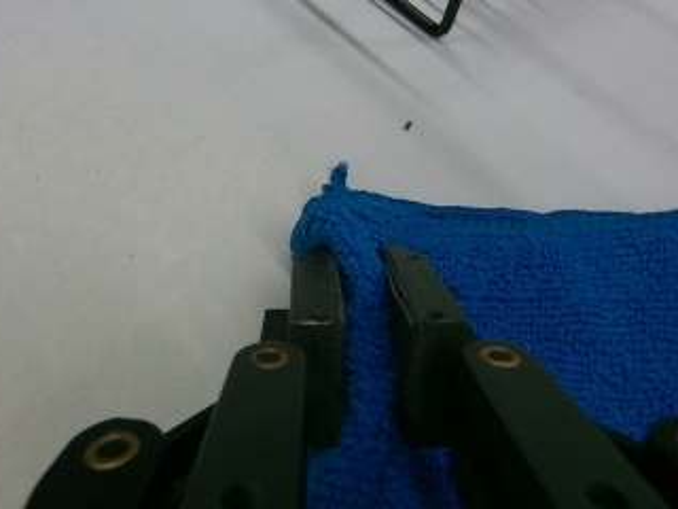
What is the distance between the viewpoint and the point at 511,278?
105mm

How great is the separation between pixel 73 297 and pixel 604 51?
200 millimetres

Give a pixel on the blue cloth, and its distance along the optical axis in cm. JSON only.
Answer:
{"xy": [590, 319], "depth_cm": 10.4}

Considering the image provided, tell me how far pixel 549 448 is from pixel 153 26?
166mm

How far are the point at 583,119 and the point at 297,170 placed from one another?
101 millimetres

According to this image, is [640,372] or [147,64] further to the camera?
[147,64]

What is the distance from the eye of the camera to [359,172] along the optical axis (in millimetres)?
137

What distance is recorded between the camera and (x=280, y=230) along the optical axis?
0.124 meters

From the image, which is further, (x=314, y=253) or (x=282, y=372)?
(x=314, y=253)

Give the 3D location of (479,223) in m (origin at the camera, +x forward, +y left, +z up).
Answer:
(0.113, -0.034, 0.007)

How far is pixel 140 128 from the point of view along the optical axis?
0.436ft

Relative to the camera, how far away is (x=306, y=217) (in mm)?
103

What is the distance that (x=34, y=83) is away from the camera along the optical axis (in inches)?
5.32

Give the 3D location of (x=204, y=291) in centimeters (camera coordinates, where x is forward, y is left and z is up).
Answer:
(11.3, 3.4, -0.9)

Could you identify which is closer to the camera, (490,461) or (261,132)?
(490,461)

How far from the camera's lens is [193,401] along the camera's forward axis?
0.331 feet

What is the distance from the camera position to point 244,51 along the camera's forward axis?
0.153 metres

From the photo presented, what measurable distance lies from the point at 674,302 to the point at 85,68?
17.4cm
